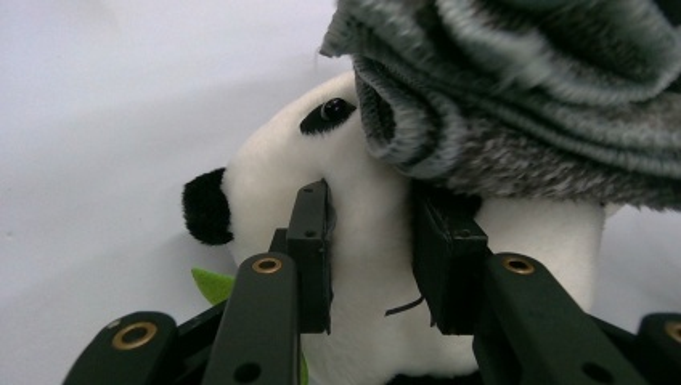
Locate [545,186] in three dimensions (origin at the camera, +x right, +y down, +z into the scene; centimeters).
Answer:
(5.6, -0.2, 9.5)

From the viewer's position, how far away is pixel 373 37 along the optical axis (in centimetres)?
8.5

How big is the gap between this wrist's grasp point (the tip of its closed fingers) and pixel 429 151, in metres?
0.030

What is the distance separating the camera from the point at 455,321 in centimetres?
7.9

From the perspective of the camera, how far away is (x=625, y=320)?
0.252m

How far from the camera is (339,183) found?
99 mm

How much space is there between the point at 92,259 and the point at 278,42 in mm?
208

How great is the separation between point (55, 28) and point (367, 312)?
0.771 feet

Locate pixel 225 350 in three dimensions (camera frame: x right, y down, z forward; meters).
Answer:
(-0.017, 0.023, 0.050)

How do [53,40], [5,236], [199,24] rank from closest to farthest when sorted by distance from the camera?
[5,236] → [53,40] → [199,24]

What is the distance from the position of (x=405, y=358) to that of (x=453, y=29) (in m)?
0.092

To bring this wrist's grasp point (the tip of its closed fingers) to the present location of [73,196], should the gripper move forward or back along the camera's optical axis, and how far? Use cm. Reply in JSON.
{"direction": "forward", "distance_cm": 3.7}

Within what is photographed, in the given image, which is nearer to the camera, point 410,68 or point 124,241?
point 410,68

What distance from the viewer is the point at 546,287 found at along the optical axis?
2.51 inches

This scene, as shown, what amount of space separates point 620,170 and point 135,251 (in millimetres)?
174

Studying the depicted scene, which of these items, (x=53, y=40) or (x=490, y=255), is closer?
(x=490, y=255)

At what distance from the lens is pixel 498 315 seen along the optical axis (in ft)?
0.209

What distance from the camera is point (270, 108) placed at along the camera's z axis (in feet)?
0.759

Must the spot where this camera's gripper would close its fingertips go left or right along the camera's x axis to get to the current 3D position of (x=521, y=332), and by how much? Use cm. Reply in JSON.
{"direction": "right", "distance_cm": 1.9}

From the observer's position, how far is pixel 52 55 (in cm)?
18.7

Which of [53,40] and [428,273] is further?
[53,40]

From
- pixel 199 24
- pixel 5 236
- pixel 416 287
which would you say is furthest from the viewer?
pixel 199 24

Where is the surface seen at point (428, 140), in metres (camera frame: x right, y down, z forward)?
(0.023, -0.014, 0.093)

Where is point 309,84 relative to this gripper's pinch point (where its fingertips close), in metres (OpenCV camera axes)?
(-0.033, -0.089, 0.149)

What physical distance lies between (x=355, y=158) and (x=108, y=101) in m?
0.160

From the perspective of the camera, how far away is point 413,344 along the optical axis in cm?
10.3

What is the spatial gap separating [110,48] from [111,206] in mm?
110
